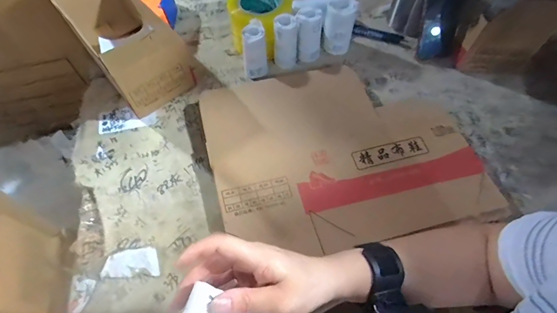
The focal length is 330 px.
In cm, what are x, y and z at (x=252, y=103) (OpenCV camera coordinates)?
(-4.5, -9.1, 56.9)

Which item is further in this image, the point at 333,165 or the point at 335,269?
the point at 333,165

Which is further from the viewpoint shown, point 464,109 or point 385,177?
point 464,109

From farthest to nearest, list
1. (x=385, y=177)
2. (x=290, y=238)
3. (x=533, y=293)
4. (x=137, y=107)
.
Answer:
(x=137, y=107), (x=385, y=177), (x=290, y=238), (x=533, y=293)

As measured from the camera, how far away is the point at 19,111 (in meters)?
0.93

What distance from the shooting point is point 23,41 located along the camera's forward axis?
2.638 ft

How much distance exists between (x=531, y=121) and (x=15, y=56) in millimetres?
1194

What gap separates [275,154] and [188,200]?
0.514 ft

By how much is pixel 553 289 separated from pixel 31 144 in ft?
3.60

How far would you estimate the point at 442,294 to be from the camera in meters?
0.34

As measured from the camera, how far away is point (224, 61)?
0.68m

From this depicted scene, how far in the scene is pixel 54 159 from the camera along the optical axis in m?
0.89

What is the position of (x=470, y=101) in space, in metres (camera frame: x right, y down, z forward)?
(0.397, -0.113, 0.678)

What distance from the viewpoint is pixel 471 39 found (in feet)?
2.22

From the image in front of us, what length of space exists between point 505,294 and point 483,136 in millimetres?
396

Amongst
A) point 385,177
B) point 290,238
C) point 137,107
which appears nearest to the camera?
point 290,238

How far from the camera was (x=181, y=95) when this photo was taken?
639 mm

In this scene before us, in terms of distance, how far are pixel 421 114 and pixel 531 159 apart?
221 millimetres

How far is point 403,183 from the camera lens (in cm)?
52.6

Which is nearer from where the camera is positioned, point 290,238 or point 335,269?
point 335,269

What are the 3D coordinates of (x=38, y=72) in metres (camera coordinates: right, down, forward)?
(-0.638, -0.223, 0.871)

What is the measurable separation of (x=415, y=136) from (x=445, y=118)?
106mm

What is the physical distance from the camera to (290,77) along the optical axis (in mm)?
621
